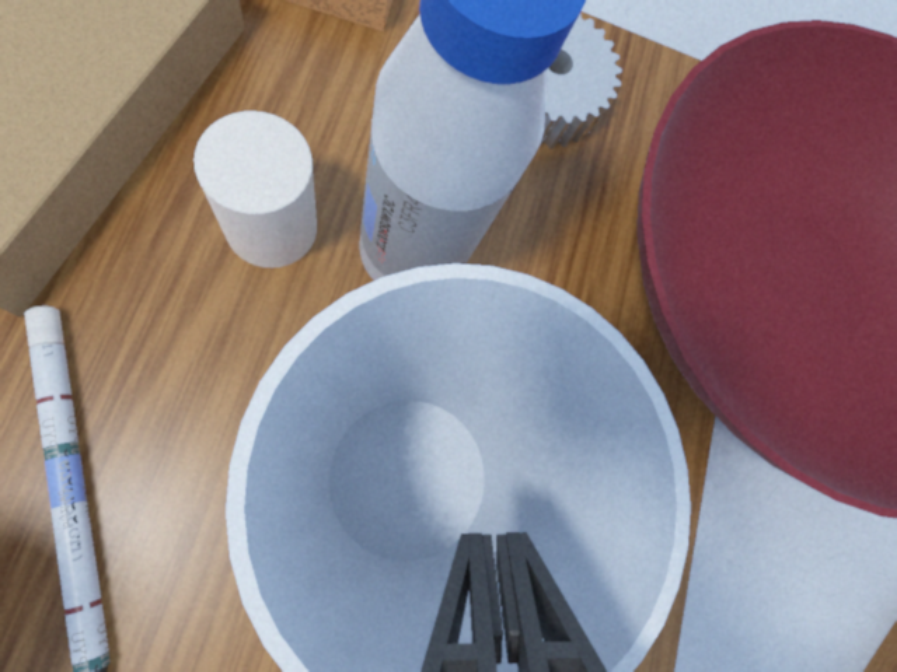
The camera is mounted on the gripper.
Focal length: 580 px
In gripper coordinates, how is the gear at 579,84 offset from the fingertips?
right: 4.9cm, up: 9.1cm, forward: 17.3cm
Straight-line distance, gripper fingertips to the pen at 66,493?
about 14.8cm
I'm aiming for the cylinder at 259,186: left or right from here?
left
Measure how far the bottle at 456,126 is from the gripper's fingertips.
about 9.0cm
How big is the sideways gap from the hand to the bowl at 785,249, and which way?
right: 14.9cm
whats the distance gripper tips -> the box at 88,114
about 19.0cm
